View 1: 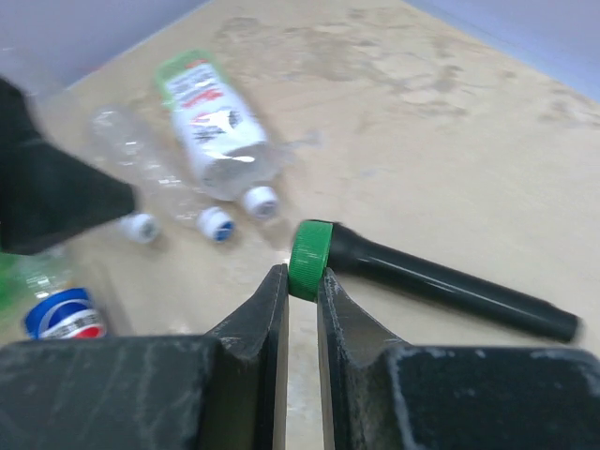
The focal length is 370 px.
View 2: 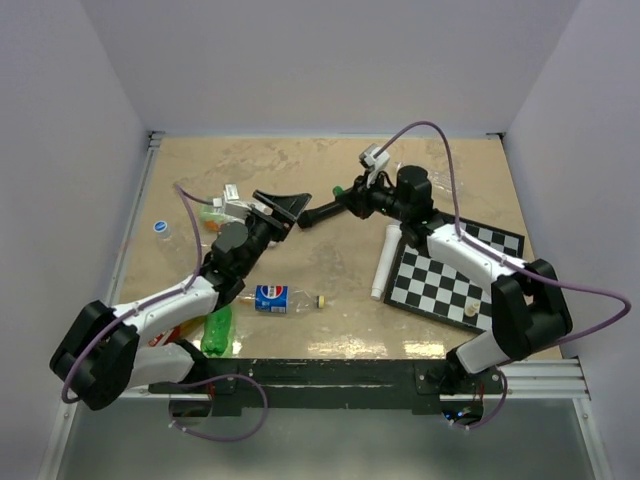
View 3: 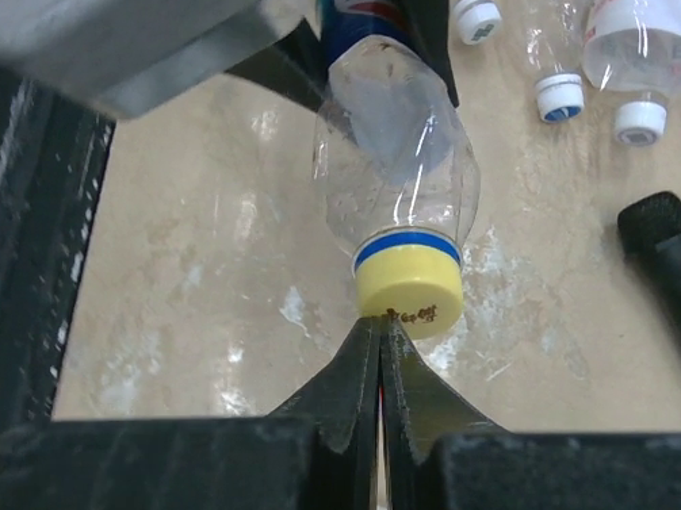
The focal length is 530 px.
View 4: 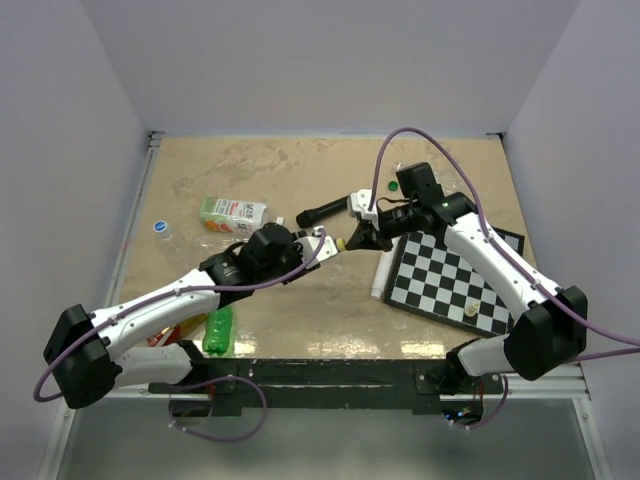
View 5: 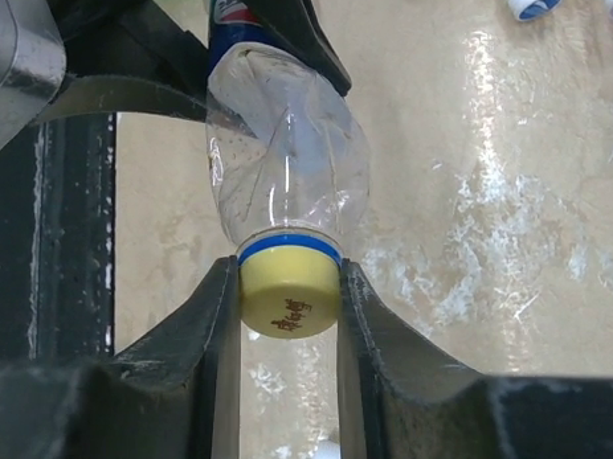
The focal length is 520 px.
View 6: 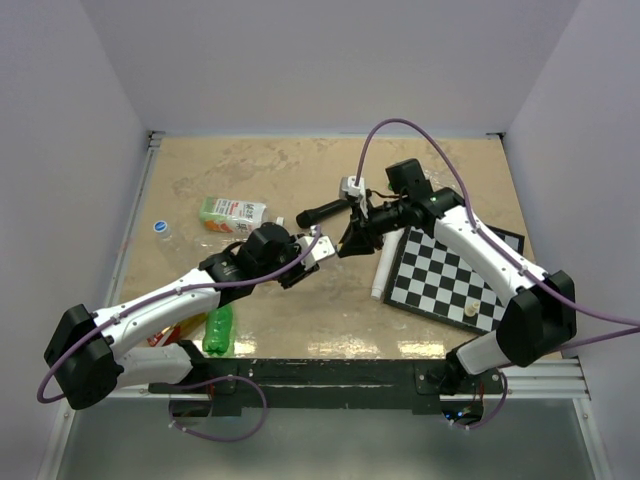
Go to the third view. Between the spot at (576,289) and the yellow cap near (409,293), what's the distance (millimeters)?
255

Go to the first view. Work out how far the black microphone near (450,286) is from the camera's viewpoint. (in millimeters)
296

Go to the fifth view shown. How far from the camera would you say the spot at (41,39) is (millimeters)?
81

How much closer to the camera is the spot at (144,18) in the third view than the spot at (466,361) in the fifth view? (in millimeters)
241

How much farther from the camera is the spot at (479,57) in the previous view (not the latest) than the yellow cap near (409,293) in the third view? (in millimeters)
203

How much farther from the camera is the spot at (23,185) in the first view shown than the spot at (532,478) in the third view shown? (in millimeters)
151

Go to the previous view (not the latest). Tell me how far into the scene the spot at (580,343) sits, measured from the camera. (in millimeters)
300

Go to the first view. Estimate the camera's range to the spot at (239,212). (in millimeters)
399

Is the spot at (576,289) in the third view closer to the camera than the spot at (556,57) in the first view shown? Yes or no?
yes

